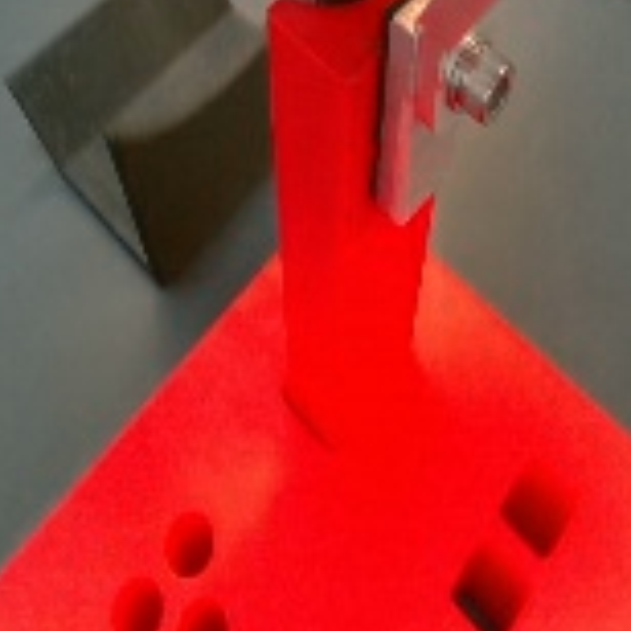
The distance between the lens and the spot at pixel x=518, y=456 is 20.2 cm.
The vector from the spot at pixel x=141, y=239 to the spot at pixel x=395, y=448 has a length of 13.1 cm.
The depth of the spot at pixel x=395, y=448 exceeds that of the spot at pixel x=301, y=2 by 8.2 cm.
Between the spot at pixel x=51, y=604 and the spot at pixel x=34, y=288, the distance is 13.8 cm.
